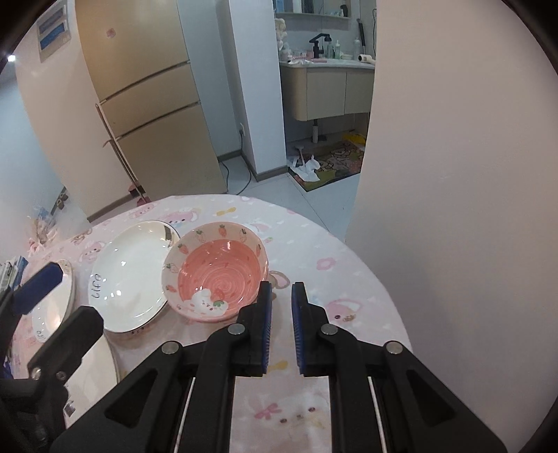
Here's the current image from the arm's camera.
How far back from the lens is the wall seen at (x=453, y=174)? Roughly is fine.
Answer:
Roughly 8 inches.
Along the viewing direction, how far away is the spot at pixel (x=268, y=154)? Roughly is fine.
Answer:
Maybe 57 inches.
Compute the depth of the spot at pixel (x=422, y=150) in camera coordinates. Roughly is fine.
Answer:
Close to 10 inches.
